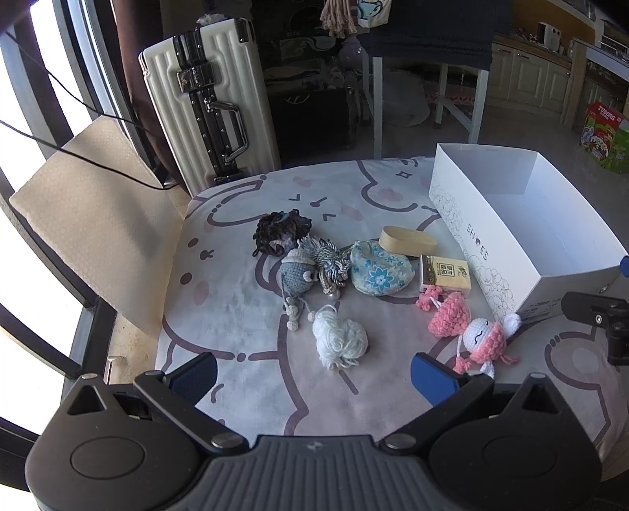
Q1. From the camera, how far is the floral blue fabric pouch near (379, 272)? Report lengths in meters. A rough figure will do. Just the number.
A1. 0.38

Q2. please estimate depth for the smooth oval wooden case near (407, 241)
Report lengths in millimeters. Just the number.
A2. 401

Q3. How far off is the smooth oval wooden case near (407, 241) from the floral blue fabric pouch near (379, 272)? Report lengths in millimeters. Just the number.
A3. 67

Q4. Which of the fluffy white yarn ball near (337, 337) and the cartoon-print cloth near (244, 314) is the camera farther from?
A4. cartoon-print cloth

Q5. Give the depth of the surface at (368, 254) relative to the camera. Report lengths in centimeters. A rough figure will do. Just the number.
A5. 41

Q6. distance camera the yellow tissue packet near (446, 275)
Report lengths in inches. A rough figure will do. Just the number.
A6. 15

